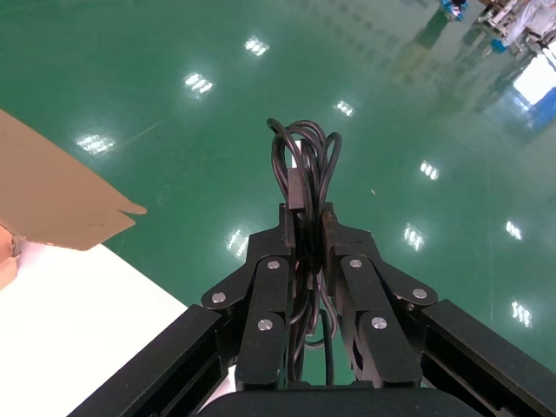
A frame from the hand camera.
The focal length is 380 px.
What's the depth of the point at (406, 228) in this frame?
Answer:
roughly 82 cm
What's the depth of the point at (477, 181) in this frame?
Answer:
roughly 116 cm
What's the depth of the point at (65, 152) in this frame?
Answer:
roughly 52 cm
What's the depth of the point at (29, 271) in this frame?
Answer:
roughly 39 cm
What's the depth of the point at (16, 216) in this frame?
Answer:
roughly 38 cm
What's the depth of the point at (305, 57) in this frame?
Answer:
roughly 108 cm
